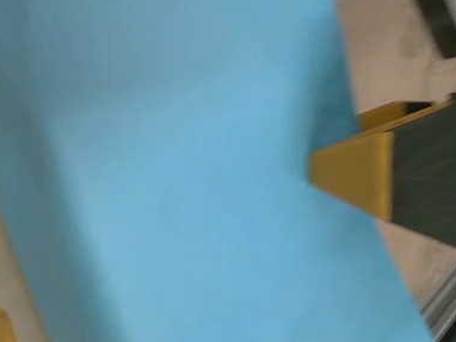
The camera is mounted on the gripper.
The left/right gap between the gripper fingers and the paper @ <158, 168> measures 0.026 m to the left.
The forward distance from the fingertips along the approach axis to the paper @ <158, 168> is 0.063 m.
